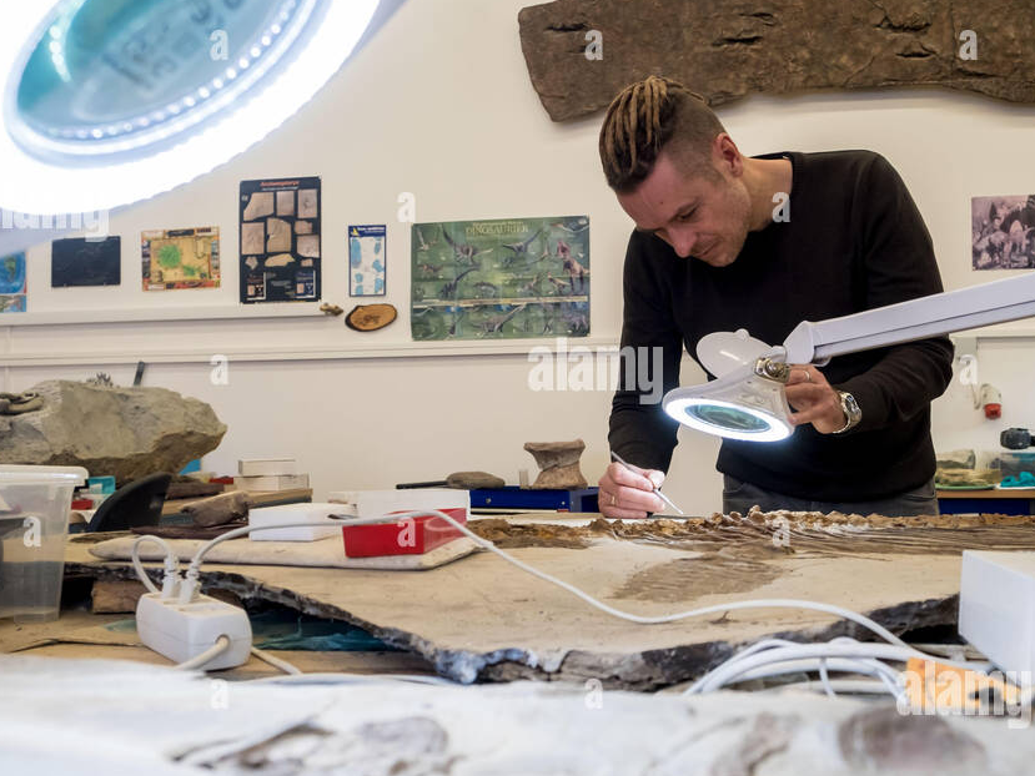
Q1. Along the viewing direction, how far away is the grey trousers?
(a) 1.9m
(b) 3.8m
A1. a

